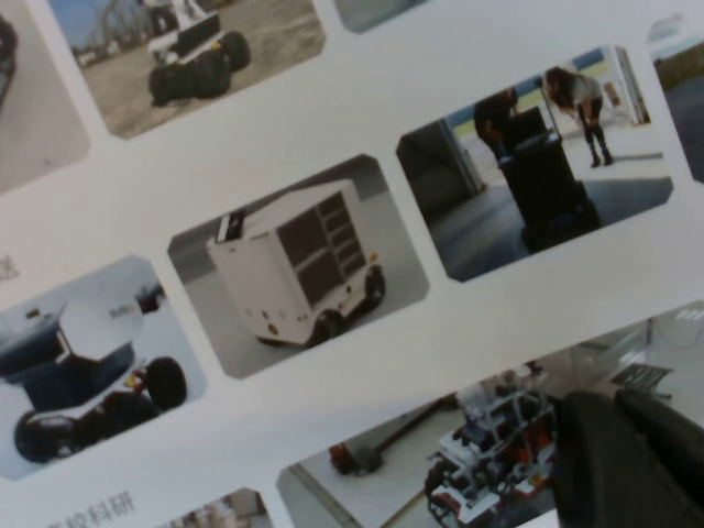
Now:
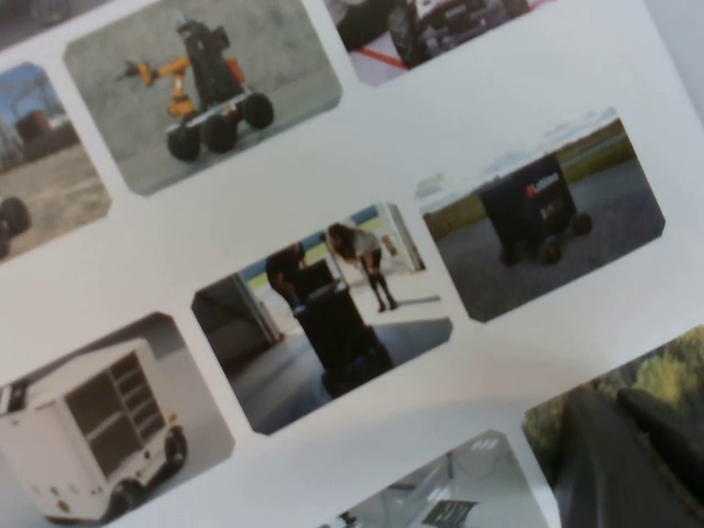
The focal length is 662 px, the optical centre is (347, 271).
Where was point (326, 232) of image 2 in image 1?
[543, 77]
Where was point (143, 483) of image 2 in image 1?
[344, 315]
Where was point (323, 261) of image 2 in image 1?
[537, 109]
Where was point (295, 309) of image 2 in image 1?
[500, 160]
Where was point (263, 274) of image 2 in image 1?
[471, 121]
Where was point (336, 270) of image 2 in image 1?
[549, 119]
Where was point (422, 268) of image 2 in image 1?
[647, 121]
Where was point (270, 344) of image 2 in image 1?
[471, 194]
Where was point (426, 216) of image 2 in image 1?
[657, 62]
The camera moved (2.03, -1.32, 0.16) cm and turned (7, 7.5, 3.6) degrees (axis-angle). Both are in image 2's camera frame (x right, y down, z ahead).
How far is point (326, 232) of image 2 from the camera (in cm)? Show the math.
Match in image 1: (543, 77)
Lens distortion: small
Without the rotation = (543, 77) rotated by (-7, -7.5, -3.6) degrees = (438, 158)
Parallax in x = 438 - 326 = 112 px
Pixels from centre = 438 - 347 = 91 px
Depth = (focal length × move right - pixels from centre × move ahead) / parallax = (662 × 2.03 - 91 × 0.16) / 112 = (1343.86 - 14.56) / 112 = 1329.3 / 112 = 11.9 cm
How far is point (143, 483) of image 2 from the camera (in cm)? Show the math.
Match in image 1: (344, 315)
Lens distortion: small
Without the rotation = (344, 315) rotated by (-7, -7.5, -3.6) degrees = (261, 401)
Parallax in x = 261 - 143 = 118 px
Pixels from centre = 261 - 347 = -86 px
Depth = (focal length × move right - pixels from centre × move ahead) / parallax = (662 × 2.03 - (-86) × 0.16) / 118 = (1343.86 - (-13.76)) / 118 = 1357.62 / 118 = 11.5 cm
